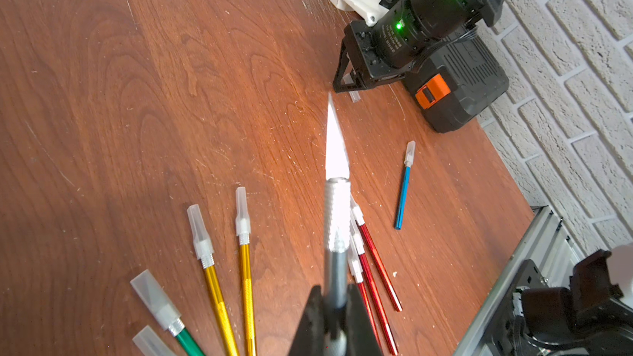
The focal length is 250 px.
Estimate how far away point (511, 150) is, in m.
0.621
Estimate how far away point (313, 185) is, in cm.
29.0
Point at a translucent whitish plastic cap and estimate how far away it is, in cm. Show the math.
Location: (144, 283)
Edge pixels: (138, 275), (172, 323)
Size in pixels = sqrt((172 - 138)^2 + (323 - 275)^2) = 59 px
Actual size ≈ 4.0 cm
Depth = focal length * actual size / size in pixels = 250 * 4.0 / 59 = 16.9 cm
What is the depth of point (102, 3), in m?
0.253
